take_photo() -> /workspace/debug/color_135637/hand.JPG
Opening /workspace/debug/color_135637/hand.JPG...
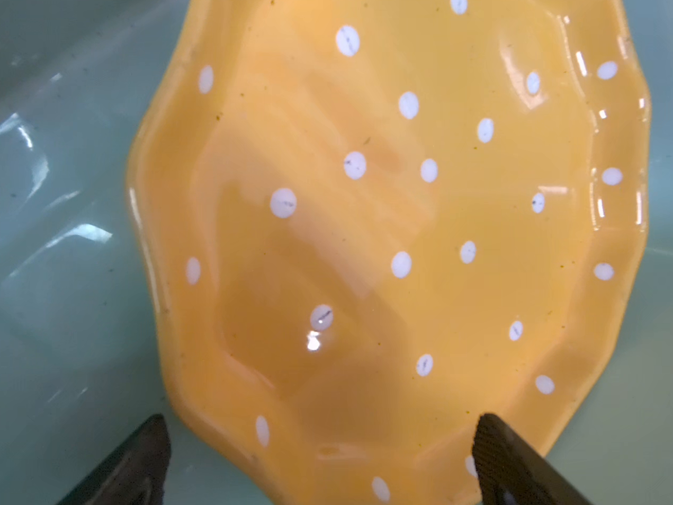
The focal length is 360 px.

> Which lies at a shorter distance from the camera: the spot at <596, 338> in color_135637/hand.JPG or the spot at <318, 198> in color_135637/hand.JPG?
The spot at <318, 198> in color_135637/hand.JPG.
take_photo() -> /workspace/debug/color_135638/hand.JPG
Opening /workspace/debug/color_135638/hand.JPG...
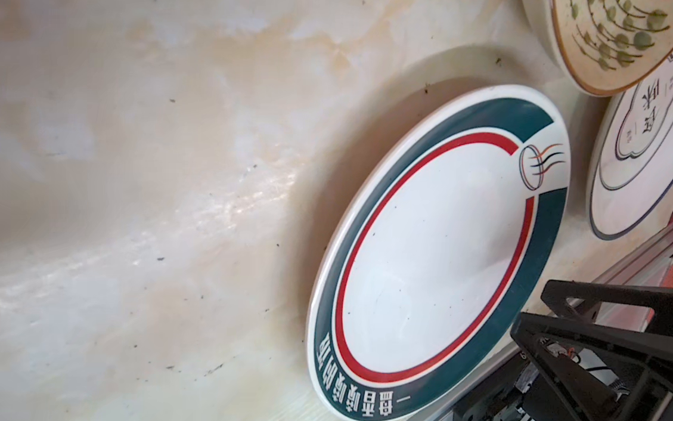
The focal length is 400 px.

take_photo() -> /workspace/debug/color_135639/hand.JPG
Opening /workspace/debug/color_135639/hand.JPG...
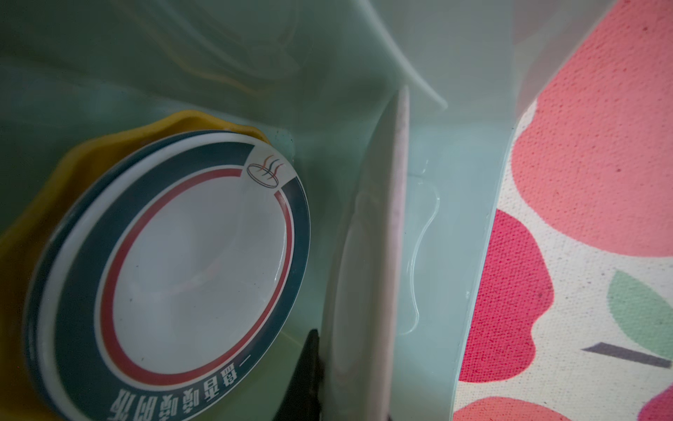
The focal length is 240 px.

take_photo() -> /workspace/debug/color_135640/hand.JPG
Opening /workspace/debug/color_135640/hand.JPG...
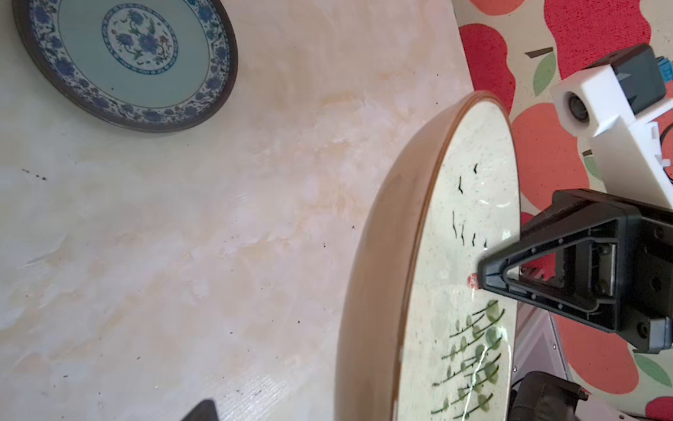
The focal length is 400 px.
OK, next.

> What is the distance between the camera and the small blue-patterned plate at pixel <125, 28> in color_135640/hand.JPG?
32.7 centimeters.
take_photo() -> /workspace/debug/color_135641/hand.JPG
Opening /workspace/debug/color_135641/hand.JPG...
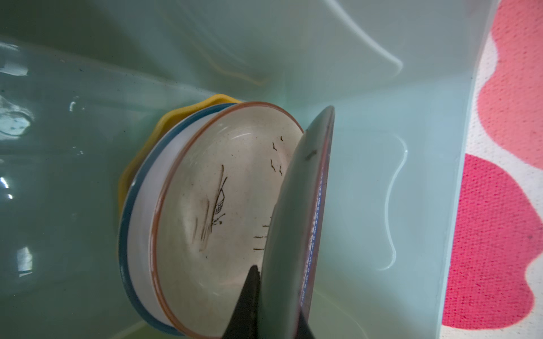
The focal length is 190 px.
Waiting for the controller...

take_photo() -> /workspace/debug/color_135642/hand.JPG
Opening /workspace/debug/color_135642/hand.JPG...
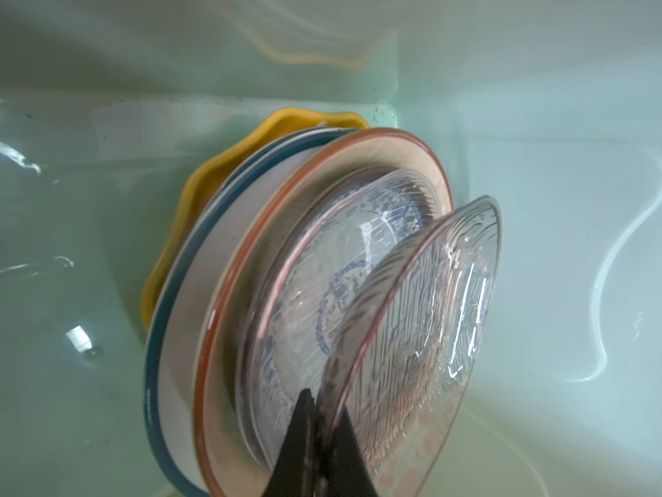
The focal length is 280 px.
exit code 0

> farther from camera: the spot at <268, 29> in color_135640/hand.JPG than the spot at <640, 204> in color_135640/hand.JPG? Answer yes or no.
Yes.
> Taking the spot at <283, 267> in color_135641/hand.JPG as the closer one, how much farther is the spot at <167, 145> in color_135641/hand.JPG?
5.3 centimeters.
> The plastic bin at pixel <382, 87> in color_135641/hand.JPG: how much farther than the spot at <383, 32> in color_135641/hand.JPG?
7.3 centimeters.
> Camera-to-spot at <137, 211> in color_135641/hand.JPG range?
10.8 centimeters.
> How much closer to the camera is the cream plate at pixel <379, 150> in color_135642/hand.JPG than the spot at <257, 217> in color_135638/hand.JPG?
3.3 centimeters.
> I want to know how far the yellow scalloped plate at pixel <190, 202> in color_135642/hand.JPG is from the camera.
11.1 centimeters.
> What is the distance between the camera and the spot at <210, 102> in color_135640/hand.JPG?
35.3 centimeters.
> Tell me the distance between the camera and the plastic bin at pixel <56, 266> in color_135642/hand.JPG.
10.6 centimeters.
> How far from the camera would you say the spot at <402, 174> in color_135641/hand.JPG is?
19.5 centimeters.
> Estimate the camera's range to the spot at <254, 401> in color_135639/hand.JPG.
18.2 centimeters.
